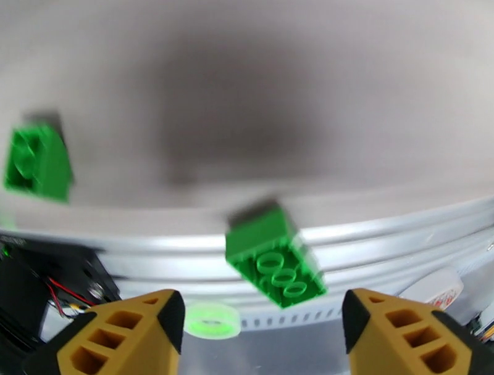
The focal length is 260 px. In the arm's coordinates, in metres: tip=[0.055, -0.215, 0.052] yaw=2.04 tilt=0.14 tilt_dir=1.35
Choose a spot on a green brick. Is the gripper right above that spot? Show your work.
Green brick: pixel (266, 250)
Spot straight below the gripper: (253, 257)
Offset right in the image ~ 0.006 m
Offset up in the image ~ 0.003 m
Image right, in the arm's axes = (cos(yaw), sin(yaw)) = (cos(2.04), sin(2.04)) = (-0.452, 0.892)
Image up, in the arm's axes = (-sin(yaw), cos(yaw)) = (-0.892, -0.452)
Move = offset right * image right + offset up * image up = 0.006 * (-0.452, 0.892) + 0.003 * (-0.892, -0.452) = (-0.005, 0.004) m
New position = tip + move = (0.055, -0.215) + (-0.005, 0.004) = (0.050, -0.211) m
Distance to move = sqrt((-0.005)**2 + 0.004**2) = 0.006 m
Lined up (within 0.02 m)? 0.006 < 0.02, so yes
